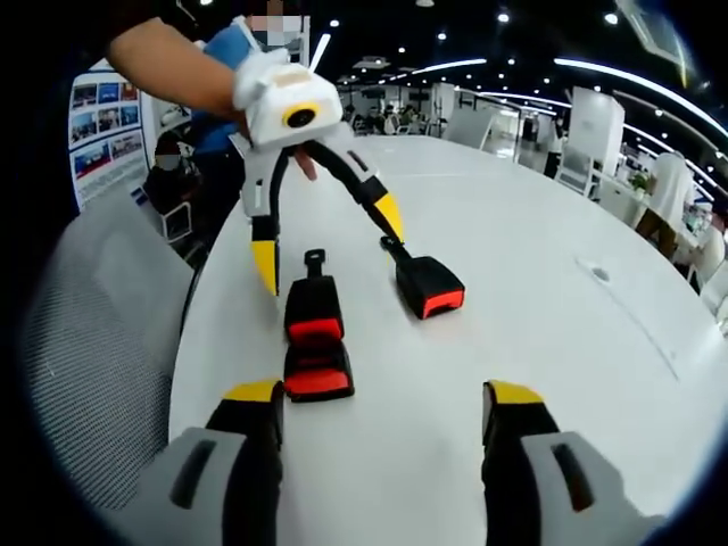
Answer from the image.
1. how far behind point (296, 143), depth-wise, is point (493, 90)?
4086 mm
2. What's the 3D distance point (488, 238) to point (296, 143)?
309 mm
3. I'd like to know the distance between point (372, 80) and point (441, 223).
6994 mm
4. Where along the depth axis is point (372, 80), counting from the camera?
4898 mm
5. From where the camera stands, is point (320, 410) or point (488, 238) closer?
Point (320, 410)
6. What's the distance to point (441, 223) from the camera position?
388 mm
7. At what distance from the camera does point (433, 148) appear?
1059 mm
